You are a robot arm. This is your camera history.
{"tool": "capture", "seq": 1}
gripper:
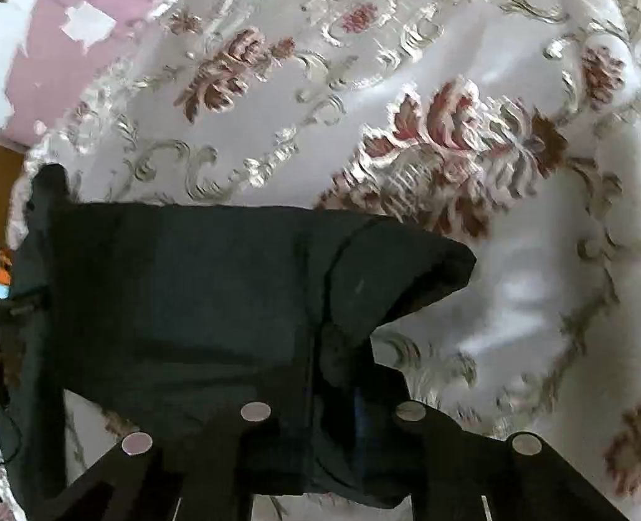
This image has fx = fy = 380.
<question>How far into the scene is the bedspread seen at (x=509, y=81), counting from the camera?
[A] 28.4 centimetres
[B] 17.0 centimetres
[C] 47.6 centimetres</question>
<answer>[B] 17.0 centimetres</answer>
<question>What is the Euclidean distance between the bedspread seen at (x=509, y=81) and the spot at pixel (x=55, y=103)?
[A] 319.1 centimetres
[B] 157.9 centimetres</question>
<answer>[B] 157.9 centimetres</answer>
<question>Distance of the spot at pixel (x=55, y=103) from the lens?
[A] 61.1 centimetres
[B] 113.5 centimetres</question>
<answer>[B] 113.5 centimetres</answer>
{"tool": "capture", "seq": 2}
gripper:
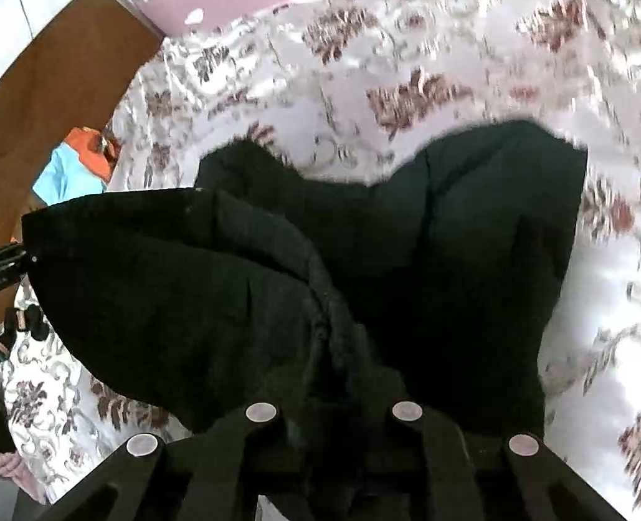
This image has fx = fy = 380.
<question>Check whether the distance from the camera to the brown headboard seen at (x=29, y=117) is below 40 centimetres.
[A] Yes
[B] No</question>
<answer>[B] No</answer>
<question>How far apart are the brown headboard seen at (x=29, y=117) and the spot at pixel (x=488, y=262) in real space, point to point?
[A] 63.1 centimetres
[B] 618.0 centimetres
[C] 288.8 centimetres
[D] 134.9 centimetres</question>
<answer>[D] 134.9 centimetres</answer>
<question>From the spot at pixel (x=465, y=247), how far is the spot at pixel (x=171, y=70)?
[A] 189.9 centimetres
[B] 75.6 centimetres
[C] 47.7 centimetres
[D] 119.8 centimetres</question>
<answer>[D] 119.8 centimetres</answer>
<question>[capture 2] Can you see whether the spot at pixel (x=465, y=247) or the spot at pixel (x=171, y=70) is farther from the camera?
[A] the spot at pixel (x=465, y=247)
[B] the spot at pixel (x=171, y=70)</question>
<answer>[B] the spot at pixel (x=171, y=70)</answer>
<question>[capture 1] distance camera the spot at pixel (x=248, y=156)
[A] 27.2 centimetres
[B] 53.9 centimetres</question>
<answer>[A] 27.2 centimetres</answer>
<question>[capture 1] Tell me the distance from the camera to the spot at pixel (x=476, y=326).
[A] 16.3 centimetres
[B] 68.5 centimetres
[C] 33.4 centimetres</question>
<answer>[A] 16.3 centimetres</answer>
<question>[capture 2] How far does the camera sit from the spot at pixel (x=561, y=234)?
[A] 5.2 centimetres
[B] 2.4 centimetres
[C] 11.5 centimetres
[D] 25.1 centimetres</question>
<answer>[D] 25.1 centimetres</answer>
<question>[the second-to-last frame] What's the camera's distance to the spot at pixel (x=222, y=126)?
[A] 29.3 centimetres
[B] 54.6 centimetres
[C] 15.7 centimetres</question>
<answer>[A] 29.3 centimetres</answer>
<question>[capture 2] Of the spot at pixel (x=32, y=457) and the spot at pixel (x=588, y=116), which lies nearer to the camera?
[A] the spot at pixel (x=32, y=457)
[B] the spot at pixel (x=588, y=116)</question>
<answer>[B] the spot at pixel (x=588, y=116)</answer>
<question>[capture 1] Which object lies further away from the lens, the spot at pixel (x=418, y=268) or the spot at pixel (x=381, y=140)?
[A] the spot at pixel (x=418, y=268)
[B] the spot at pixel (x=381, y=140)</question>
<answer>[B] the spot at pixel (x=381, y=140)</answer>
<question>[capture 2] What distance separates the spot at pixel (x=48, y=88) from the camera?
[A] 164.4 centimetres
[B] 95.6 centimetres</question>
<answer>[B] 95.6 centimetres</answer>
